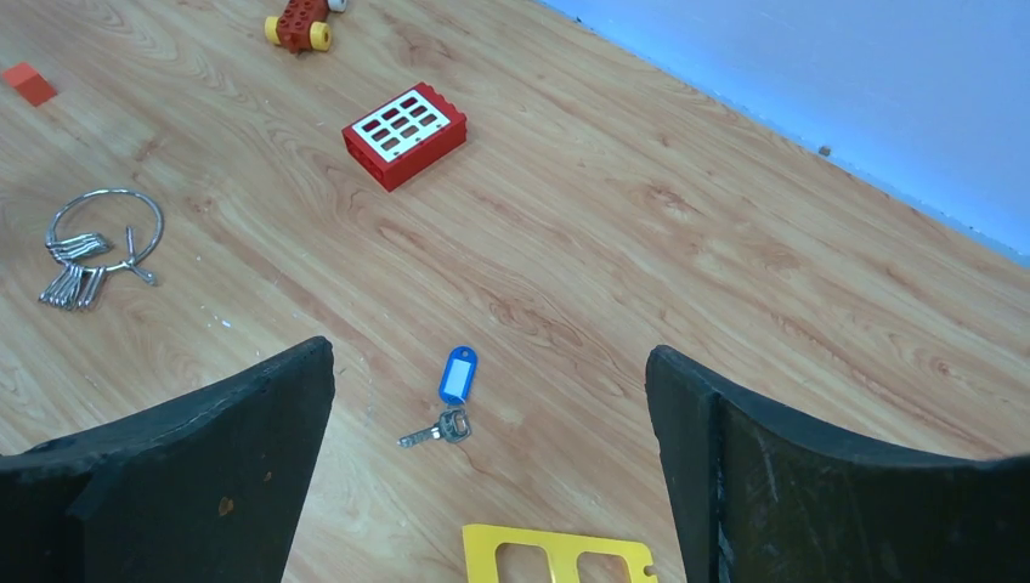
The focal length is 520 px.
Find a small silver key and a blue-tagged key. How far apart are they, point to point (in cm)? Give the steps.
Small silver key: pixel (452, 428), depth ≈ 39.2 cm
Blue-tagged key: pixel (459, 371), depth ≈ 40.9 cm
Offset across the image ≈ 4.1 cm
Depth offset = 40.9 − 39.2 = 1.7 cm
Distance = √(offset across the image² + depth offset²) = √(4.1² + 1.7²) = 4.4 cm
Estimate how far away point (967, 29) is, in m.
0.412
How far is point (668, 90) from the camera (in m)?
0.566
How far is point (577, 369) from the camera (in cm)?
42.0
